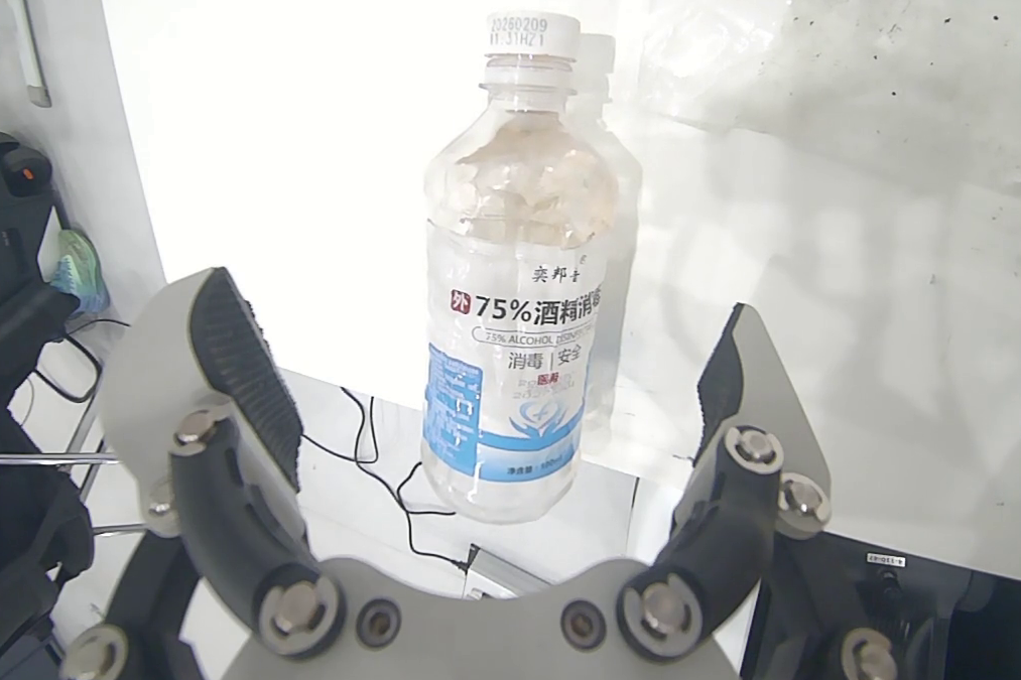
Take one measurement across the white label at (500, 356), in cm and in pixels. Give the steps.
Real size: about 5.5 cm
Edge pixels: (430, 350), (586, 365)
Size in pixels = sqrt((586 - 430)^2 + (365 - 350)^2) = 157 px
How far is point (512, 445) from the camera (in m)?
0.168
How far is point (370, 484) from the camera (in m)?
1.272
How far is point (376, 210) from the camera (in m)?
0.237
